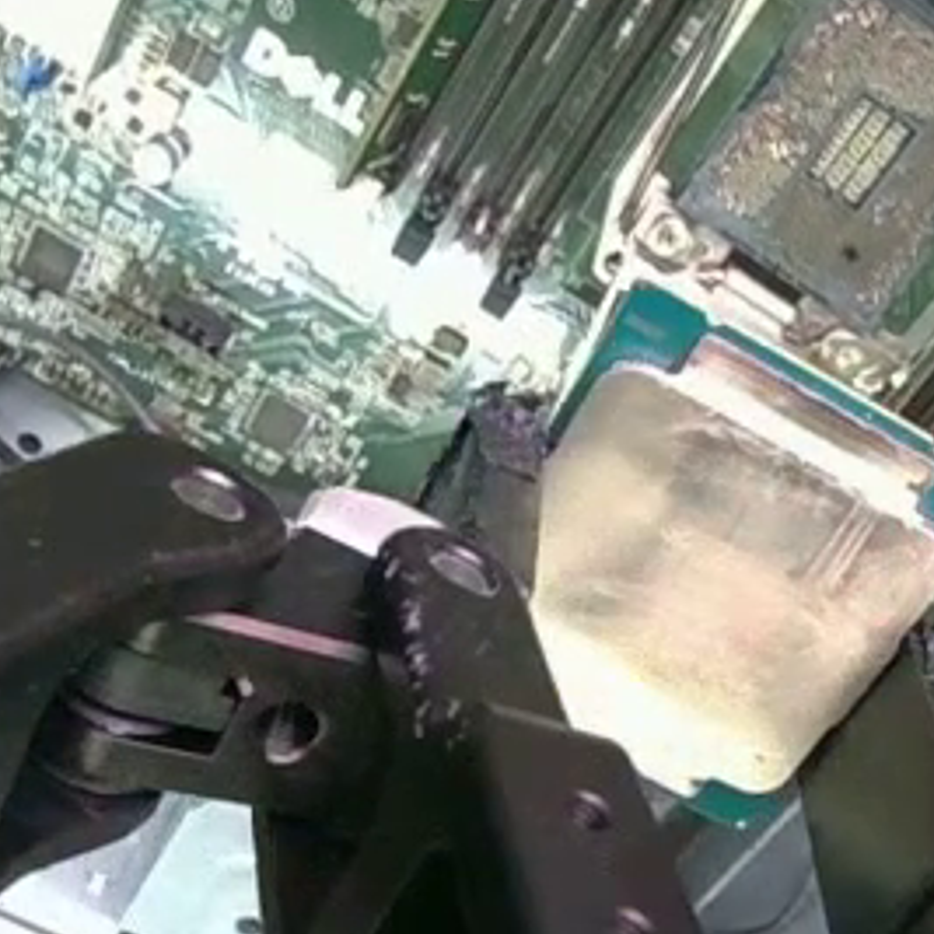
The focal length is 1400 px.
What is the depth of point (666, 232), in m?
0.285
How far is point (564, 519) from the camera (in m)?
0.139
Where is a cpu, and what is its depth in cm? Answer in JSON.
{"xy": [739, 578], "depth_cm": 14.2}
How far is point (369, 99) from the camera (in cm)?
27.7
